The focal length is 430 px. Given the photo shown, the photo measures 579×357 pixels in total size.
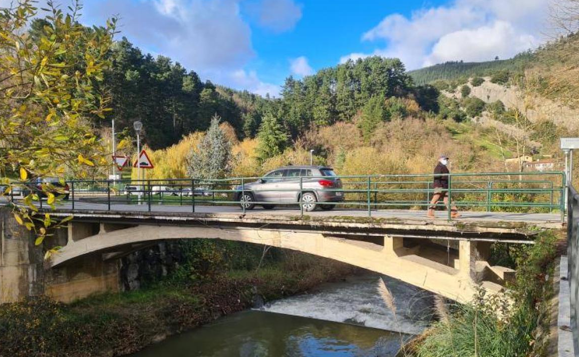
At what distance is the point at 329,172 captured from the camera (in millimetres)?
13348

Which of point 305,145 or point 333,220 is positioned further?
point 305,145

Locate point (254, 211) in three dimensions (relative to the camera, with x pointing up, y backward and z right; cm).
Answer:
(-92, -1211, -97)

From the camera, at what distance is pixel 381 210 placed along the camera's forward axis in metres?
13.4

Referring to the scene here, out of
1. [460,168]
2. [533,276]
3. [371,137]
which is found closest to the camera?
[533,276]

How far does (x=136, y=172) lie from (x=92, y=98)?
31823mm

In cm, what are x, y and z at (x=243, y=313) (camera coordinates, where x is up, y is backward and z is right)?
(-567, -1829, -192)

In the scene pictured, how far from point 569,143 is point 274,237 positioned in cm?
669

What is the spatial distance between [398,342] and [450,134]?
152ft

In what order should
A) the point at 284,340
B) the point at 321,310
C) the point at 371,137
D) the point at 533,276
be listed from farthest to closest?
the point at 371,137 > the point at 321,310 > the point at 284,340 > the point at 533,276

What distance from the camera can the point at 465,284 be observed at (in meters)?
8.06

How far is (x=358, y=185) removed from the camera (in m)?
22.2

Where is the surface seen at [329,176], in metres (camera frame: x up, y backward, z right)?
(0.06, -12.94, 1.20)

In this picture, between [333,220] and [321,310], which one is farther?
[321,310]

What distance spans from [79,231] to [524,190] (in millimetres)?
13645

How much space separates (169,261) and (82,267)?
4338mm

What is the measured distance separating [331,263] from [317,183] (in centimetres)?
1182

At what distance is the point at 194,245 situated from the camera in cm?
2176

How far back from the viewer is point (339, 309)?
17.4 meters

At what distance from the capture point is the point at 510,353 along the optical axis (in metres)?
4.91

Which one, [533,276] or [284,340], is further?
[284,340]

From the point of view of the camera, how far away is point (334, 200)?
13.0 meters

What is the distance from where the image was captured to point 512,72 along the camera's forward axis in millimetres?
30119
